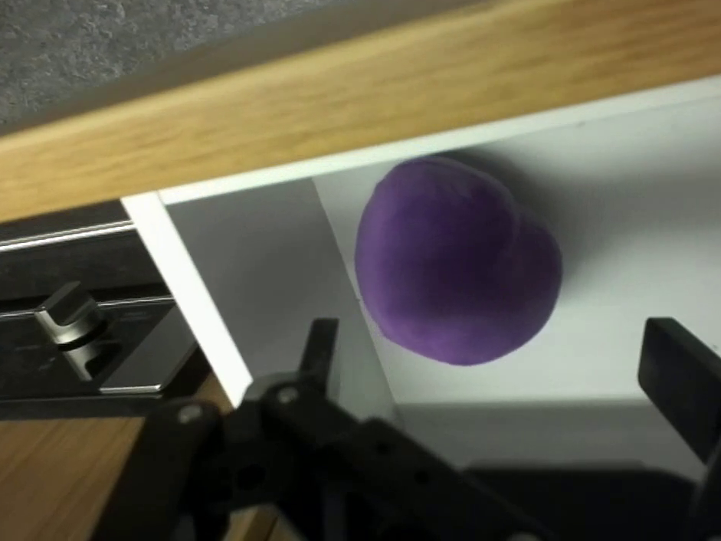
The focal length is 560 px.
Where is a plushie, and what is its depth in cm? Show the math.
Position in the image: (457, 262)
Edges: (359, 224), (554, 307)
Apparent size = √((554 - 359)² + (307 - 224)²) = 212 px
True size ≈ 7.6 cm
Depth = focal length × true size / apparent size = 560 × 7.6 / 212 = 20.1 cm
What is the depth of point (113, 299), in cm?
47.8
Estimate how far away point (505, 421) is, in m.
0.296
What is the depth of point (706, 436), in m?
0.130
